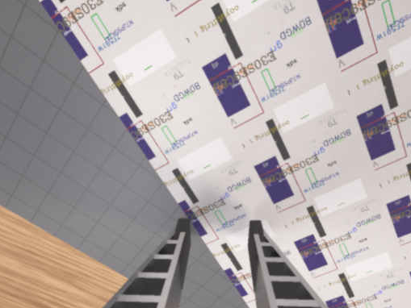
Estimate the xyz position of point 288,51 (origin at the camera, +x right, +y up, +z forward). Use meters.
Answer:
(0.041, 0.050, 0.116)

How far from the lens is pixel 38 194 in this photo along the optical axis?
0.495 ft

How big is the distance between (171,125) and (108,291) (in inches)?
5.32

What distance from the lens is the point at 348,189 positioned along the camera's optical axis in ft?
0.443

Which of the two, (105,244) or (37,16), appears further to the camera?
(105,244)

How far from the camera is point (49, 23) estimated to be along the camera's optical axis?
0.121m

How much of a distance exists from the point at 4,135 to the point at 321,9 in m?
0.178

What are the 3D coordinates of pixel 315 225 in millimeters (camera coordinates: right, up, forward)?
(70, -45, 144)

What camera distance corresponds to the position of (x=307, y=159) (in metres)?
0.131

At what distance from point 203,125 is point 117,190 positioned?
67mm

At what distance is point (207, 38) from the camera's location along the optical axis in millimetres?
117

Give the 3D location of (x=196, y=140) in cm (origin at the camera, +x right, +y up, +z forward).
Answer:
(-0.5, 0.7, 13.3)

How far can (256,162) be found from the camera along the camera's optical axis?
13.4cm

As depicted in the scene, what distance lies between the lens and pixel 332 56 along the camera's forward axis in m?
0.115

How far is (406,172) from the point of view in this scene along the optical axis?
0.424 ft

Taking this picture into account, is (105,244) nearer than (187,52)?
No

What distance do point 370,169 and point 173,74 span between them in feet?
0.396

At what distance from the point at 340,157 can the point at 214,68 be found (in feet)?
0.277

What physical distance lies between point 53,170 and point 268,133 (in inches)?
4.98

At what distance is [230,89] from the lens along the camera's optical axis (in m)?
0.123
